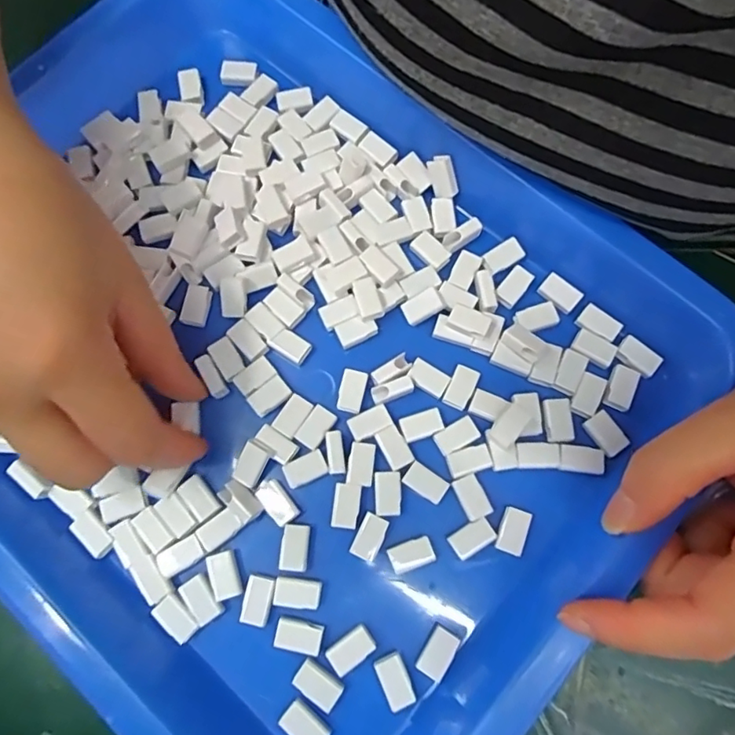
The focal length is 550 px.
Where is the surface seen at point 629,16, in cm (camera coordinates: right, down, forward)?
(7.3, -9.7, 15.2)

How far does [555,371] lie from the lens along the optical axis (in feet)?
0.77

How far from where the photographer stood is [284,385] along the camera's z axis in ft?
0.77

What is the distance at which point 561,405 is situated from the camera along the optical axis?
23.1 cm

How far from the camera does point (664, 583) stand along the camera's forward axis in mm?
188

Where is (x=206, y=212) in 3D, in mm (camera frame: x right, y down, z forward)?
(-73, -71, 250)

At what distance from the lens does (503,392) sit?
23.6 centimetres

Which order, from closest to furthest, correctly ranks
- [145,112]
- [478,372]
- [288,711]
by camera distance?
1. [288,711]
2. [478,372]
3. [145,112]

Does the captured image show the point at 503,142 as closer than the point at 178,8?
Yes

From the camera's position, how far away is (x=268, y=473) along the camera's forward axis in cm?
22.6

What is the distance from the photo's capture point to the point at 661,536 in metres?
0.20

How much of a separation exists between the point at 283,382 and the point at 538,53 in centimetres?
15.2

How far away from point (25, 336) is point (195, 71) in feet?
0.60

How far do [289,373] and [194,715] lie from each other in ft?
0.45

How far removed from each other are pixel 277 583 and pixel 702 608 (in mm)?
144

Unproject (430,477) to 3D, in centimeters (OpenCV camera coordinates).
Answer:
(2.6, 4.5, 22.4)

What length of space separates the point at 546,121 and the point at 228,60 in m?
0.17

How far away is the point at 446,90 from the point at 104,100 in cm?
17.4

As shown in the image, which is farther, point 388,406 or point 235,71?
point 235,71

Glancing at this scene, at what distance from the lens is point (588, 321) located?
0.24m

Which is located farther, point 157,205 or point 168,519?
point 157,205

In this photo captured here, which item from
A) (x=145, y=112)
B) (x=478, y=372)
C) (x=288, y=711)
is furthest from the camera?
(x=145, y=112)

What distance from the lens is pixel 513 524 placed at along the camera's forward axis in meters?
0.22
